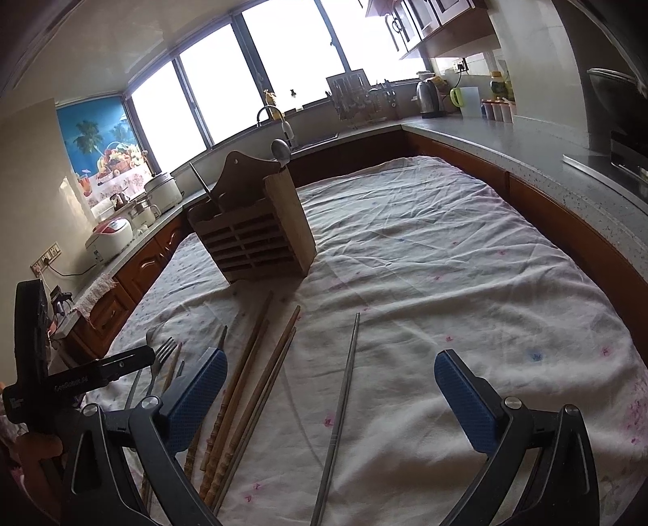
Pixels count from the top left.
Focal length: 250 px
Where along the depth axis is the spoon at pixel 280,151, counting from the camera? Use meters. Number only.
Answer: 0.283
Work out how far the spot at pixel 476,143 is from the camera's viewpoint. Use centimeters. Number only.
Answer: 44.3
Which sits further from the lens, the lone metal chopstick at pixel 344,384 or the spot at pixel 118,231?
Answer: spot at pixel 118,231
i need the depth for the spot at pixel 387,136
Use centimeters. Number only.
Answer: 110.6
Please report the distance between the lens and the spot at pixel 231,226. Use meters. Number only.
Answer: 0.304
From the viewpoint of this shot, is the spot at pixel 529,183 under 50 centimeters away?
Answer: Yes
